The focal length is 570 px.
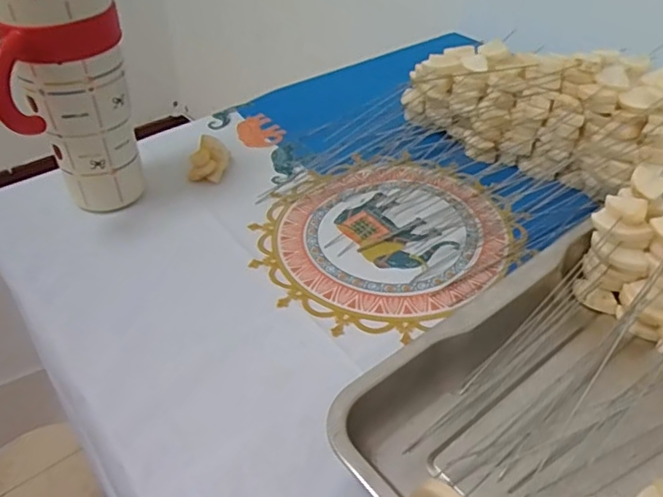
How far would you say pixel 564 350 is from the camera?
0.48 m

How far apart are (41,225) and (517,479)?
520mm

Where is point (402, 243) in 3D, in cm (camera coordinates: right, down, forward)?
(7.3, -0.5, 58.5)

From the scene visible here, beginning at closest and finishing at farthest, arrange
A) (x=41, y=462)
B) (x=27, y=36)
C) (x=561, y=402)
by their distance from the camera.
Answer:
(x=561, y=402) < (x=27, y=36) < (x=41, y=462)

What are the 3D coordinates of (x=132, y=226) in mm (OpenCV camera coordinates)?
(-221, -25, 637)

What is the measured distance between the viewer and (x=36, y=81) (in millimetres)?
511

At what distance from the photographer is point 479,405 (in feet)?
1.42

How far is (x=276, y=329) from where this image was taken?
0.50 meters

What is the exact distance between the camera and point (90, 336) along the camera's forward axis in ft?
1.69

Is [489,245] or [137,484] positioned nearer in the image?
[137,484]

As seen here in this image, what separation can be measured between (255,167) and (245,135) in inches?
3.36

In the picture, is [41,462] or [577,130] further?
[41,462]

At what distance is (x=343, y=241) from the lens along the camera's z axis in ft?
1.93

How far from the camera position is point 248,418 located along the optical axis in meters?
0.43

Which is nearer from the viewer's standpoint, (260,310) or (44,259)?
(260,310)

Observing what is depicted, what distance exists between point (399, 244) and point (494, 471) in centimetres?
25.0

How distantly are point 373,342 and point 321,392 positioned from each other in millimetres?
69

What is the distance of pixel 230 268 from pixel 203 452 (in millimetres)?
225

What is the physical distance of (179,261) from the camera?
617 mm

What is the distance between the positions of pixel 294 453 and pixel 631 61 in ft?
1.65

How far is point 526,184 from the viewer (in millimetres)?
638

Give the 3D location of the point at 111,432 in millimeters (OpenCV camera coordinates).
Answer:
(-166, 139, 433)

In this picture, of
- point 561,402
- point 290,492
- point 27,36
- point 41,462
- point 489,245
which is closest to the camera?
point 290,492
